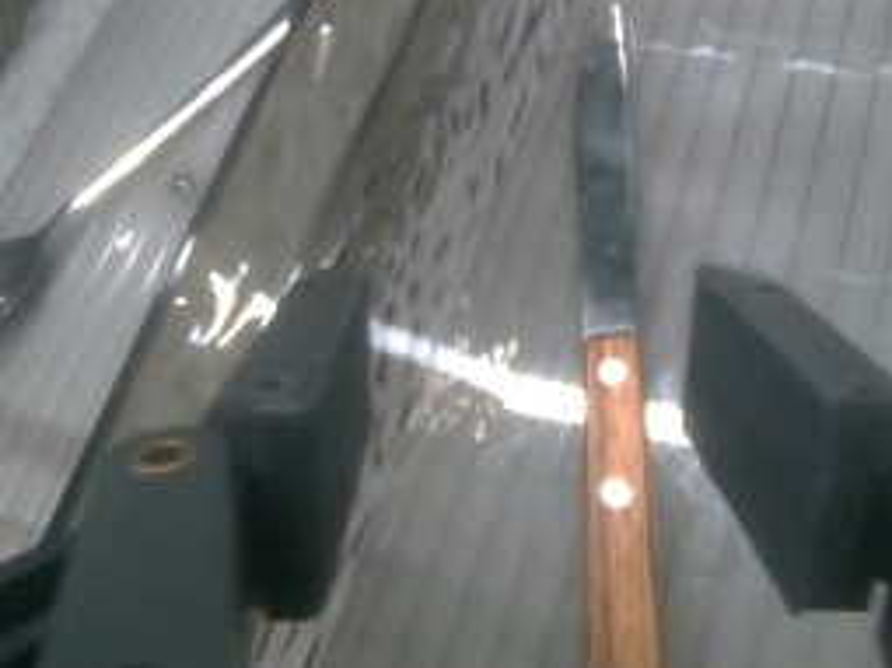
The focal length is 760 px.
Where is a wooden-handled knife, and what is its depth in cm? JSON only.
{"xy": [613, 337], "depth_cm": 18.3}
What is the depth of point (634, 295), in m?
0.190
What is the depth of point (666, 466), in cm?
17.5
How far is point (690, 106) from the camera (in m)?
0.215
